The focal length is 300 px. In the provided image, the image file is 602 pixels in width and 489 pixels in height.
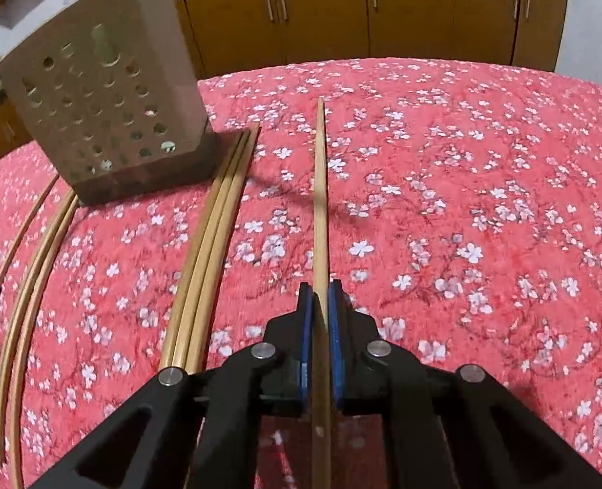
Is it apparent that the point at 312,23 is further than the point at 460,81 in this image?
Yes

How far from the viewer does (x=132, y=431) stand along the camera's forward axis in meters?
0.054

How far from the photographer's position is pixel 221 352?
0.125 metres

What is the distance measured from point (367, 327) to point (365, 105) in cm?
19.4

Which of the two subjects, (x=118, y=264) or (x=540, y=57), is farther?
(x=540, y=57)

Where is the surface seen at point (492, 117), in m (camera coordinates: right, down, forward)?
(0.159, -0.102, 0.197)

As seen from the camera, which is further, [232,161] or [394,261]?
[232,161]

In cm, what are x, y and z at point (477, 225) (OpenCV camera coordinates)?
(9.4, -0.8, 14.2)

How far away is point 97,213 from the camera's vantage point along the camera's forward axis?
7.71 inches

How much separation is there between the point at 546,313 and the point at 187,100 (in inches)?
9.23

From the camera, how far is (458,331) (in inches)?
4.45

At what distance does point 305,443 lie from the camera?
0.099m

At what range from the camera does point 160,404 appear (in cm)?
6.0

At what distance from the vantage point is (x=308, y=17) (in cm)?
99.3

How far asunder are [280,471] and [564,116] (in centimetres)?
35.6

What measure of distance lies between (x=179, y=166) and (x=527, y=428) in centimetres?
21.6

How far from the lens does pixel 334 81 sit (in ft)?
0.841

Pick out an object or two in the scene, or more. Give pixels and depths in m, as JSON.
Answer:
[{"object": "holder", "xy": [111, 93], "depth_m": 0.134}]
